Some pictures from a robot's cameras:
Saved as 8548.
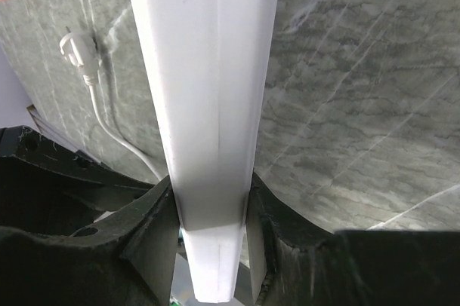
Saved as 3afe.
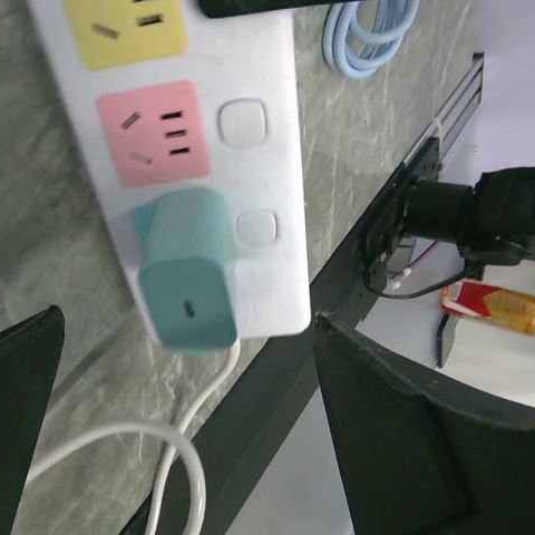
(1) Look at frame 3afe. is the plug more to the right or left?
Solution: left
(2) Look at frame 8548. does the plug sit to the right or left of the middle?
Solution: left
